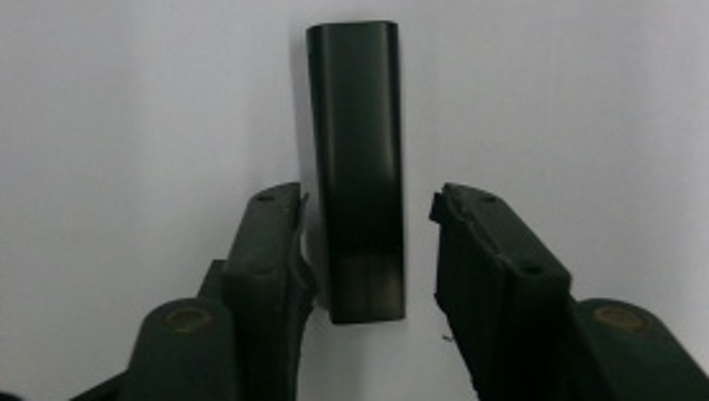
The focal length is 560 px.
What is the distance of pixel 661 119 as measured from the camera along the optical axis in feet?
0.419

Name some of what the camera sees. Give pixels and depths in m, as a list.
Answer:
- white table sheet (615, 44): 0.125 m
- black flat bar (355, 163): 0.114 m

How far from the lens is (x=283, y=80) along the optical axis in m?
0.118

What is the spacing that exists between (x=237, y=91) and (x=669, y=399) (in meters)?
0.093

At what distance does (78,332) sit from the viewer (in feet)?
0.392

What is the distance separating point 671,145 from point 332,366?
9.1 centimetres

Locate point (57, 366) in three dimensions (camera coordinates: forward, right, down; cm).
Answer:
(12.0, -6.6, 3.7)

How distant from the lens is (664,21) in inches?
4.94

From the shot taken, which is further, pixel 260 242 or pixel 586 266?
pixel 586 266

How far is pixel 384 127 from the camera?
114mm

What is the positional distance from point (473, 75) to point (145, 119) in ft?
0.233

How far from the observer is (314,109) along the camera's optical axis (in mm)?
115

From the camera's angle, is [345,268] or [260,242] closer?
[260,242]

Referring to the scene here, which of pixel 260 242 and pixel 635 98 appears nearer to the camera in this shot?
pixel 260 242

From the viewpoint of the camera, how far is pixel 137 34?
11.4 centimetres

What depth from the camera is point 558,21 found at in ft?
0.403

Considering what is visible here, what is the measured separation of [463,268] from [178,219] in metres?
0.064

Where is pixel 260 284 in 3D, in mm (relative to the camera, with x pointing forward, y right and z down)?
(70, -12, 10)
